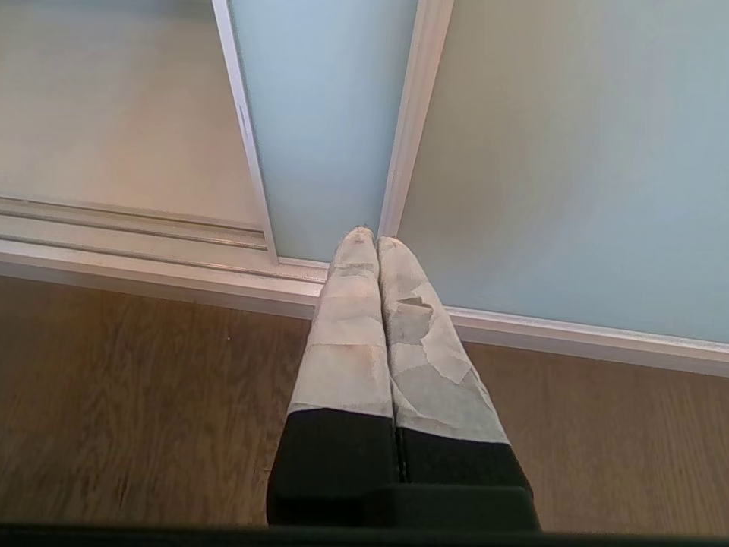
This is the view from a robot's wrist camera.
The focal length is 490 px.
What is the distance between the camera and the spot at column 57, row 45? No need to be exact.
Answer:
34 inches
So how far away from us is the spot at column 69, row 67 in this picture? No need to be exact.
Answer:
33 inches
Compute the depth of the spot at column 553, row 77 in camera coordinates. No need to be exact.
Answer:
13 inches
